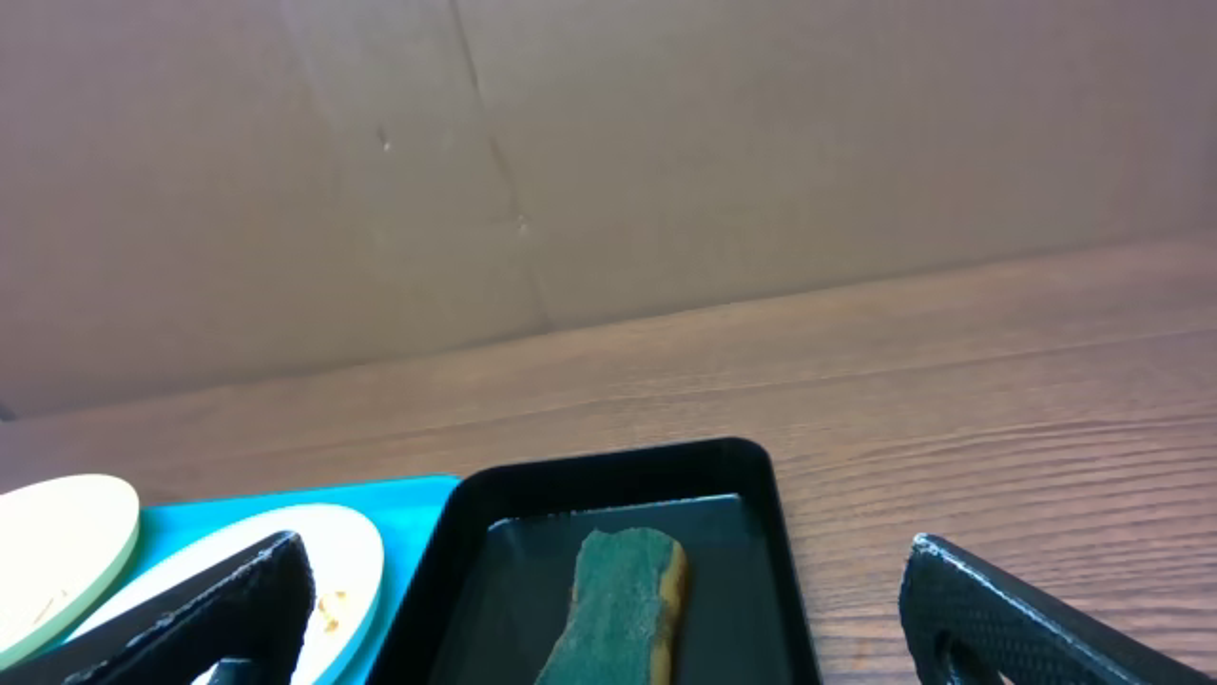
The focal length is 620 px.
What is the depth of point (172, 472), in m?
0.559
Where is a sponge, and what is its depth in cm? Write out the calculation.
Position in the image: (632, 564)
Edge pixels: (572, 603), (677, 620)
Apparent size = √((677 − 572)² + (620 − 603)²) = 106 px
True size ≈ 4.9 cm
Depth = focal length × true size ÷ apparent size = 620 × 4.9 ÷ 106 = 28.7 cm
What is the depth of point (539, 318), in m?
0.650
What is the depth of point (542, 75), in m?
0.535
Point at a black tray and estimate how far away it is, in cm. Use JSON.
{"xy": [480, 621], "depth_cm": 32.0}
